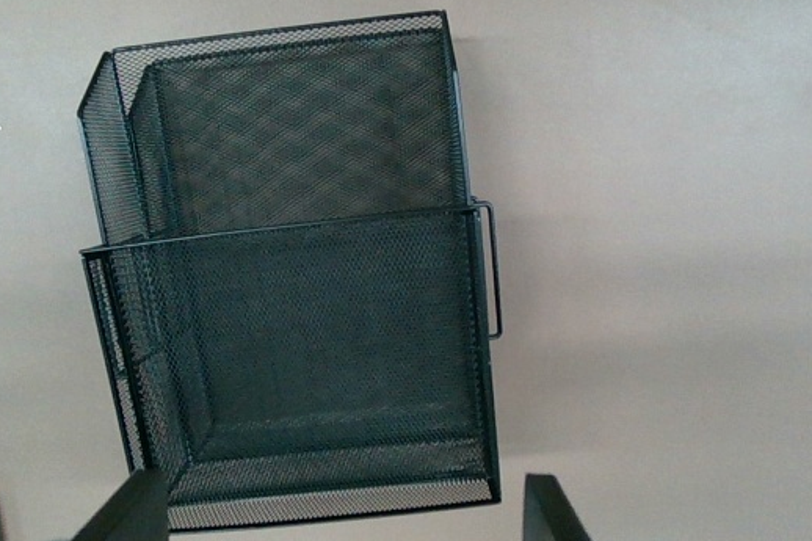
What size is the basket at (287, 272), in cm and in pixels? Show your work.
Physical size ~ 37.4 cm
Edges: (266, 32), (317, 517)
Size in pixels = sqrt((317 - 266)**2 + (517 - 32)**2) = 488 px
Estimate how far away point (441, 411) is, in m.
0.540
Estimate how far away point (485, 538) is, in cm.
56.6
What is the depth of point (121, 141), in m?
0.433
